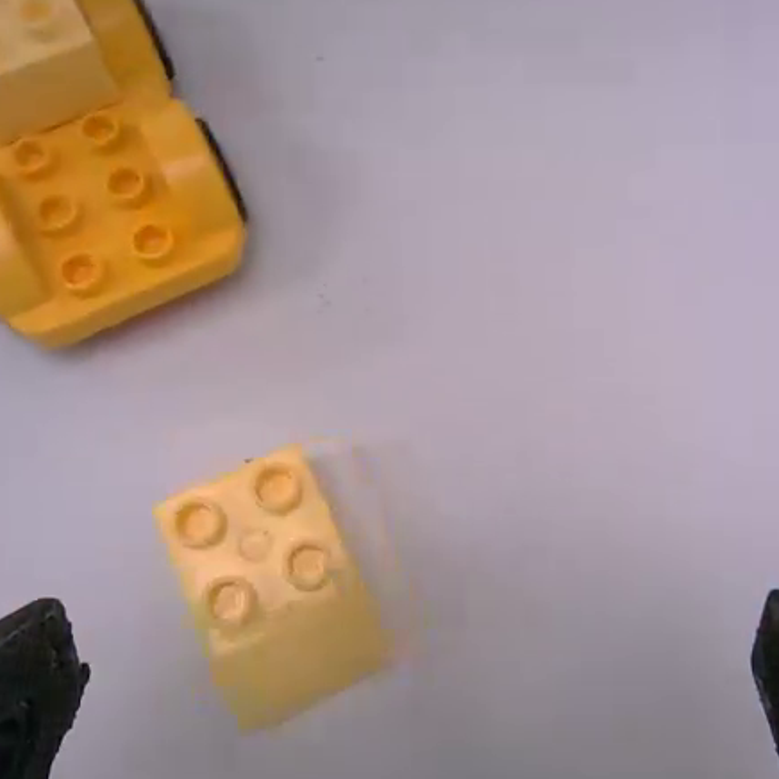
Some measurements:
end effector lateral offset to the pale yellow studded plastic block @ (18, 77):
left: 83 millimetres
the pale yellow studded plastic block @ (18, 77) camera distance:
145 millimetres
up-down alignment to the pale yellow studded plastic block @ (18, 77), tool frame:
up: 66 millimetres
